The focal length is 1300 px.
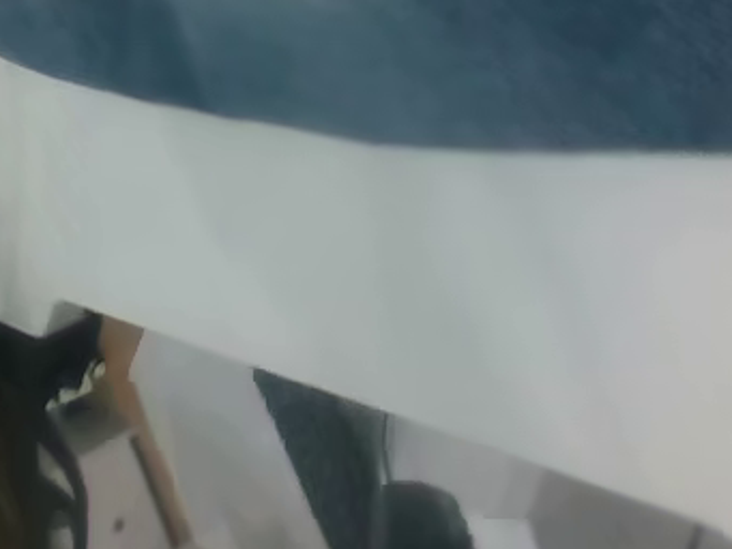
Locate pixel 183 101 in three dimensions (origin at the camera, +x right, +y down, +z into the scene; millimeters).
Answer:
(-43, -41, 303)

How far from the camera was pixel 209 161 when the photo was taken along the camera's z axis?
0.329 m

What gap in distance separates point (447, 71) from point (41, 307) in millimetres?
319

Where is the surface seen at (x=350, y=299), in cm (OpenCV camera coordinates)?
(-0.3, 0.6, 29.8)

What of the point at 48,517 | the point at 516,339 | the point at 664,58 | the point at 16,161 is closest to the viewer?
the point at 664,58

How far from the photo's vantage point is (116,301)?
1.386ft

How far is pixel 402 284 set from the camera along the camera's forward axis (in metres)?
0.279

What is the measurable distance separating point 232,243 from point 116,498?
8.296ft

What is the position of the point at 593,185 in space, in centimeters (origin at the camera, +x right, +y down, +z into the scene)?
(3.9, -1.5, 23.0)

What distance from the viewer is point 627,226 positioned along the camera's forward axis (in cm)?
22.7

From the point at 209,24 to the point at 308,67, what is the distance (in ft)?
0.113

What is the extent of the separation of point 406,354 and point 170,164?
0.096 m

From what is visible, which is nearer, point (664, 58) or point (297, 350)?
point (664, 58)

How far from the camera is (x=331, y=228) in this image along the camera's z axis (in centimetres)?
29.3

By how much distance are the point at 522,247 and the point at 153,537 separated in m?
2.675

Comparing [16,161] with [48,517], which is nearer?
[16,161]

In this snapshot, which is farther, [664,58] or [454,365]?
[454,365]

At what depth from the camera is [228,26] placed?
263 mm

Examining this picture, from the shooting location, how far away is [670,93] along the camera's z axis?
181 millimetres

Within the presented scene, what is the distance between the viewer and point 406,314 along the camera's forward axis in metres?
0.283

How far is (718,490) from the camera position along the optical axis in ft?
0.765

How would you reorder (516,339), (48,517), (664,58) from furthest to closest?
(48,517)
(516,339)
(664,58)

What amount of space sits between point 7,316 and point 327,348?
27.1 cm
